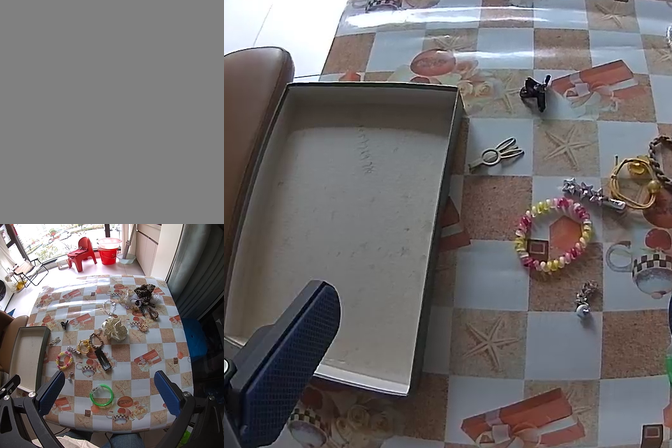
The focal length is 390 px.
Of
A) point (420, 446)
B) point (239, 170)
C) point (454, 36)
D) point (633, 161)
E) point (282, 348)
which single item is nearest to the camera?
point (282, 348)

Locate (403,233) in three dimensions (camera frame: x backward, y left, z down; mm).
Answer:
(-372, 42, 10)

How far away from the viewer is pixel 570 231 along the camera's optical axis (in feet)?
1.140

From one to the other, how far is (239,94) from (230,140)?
0.313 ft

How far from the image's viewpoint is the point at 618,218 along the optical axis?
34.1 cm

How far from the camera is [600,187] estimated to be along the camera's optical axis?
0.352 meters

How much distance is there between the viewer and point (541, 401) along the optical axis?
312 millimetres

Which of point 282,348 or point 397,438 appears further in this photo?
point 397,438

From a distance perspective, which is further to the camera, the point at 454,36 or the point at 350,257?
the point at 454,36

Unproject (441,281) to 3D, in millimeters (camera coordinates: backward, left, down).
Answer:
(-358, 7, 53)

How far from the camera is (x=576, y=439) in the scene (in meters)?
0.294

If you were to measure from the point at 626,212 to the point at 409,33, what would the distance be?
1.076 ft

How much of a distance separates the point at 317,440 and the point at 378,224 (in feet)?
0.744

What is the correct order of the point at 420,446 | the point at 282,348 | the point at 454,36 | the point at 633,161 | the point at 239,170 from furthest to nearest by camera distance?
the point at 239,170, the point at 454,36, the point at 633,161, the point at 420,446, the point at 282,348

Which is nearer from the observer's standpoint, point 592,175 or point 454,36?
point 592,175

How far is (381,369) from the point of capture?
34.3 centimetres

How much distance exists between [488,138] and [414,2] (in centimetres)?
23.2

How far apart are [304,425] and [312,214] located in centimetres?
21.6

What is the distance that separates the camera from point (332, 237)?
15.08 inches

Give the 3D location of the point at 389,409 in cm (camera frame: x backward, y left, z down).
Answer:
(-33.0, 5.7, 17.0)

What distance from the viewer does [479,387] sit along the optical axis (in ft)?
1.069

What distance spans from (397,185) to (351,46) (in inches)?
8.29

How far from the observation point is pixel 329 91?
408 millimetres
